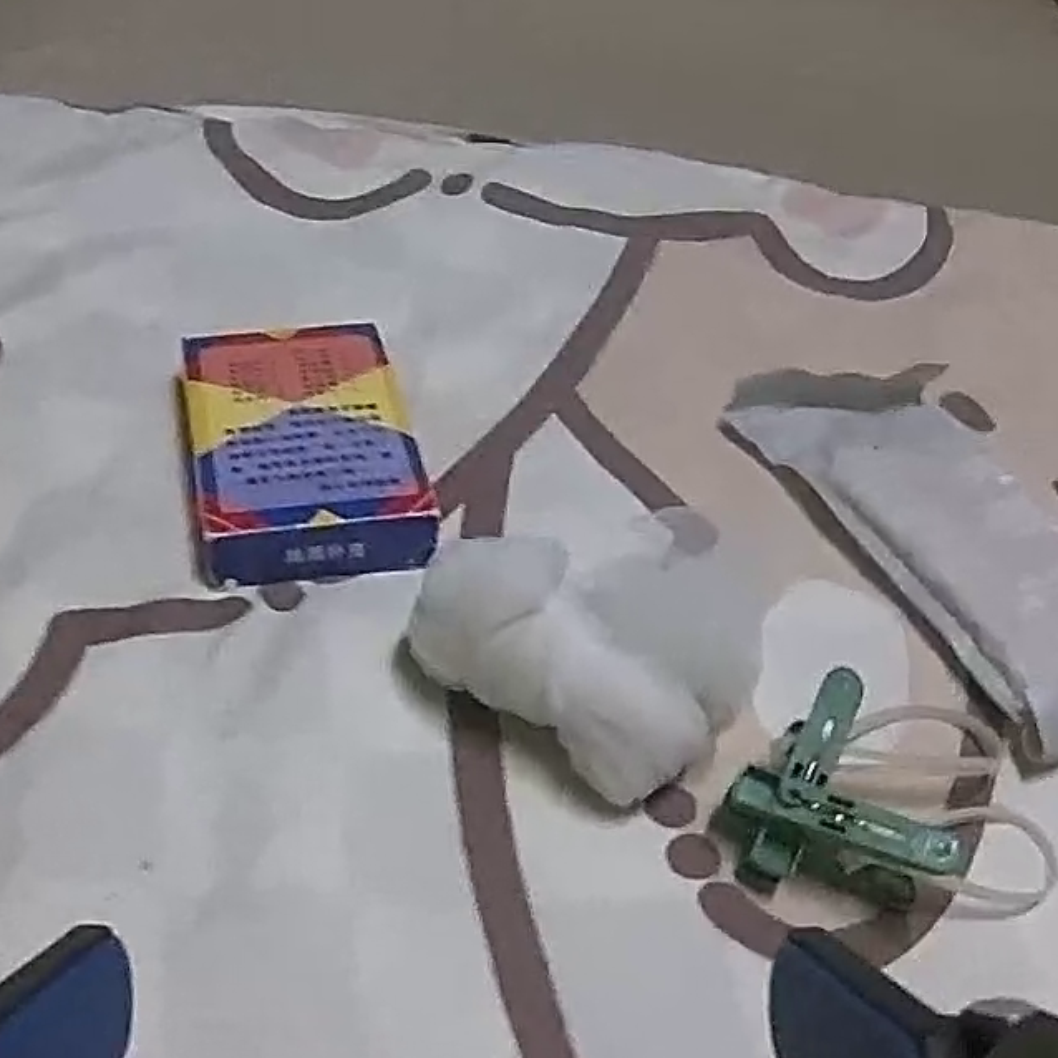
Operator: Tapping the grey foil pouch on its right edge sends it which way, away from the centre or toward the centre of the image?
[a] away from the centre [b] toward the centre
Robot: [b]
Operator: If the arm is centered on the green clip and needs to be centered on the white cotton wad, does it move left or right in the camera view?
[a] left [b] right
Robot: [a]
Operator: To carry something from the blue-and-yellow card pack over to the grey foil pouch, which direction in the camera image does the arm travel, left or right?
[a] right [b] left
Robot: [a]
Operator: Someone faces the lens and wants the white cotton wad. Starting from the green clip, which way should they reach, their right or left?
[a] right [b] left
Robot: [a]
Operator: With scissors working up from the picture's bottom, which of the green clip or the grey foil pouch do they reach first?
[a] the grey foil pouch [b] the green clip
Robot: [b]
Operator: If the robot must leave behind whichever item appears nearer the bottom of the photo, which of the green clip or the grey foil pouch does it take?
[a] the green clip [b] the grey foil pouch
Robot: [b]
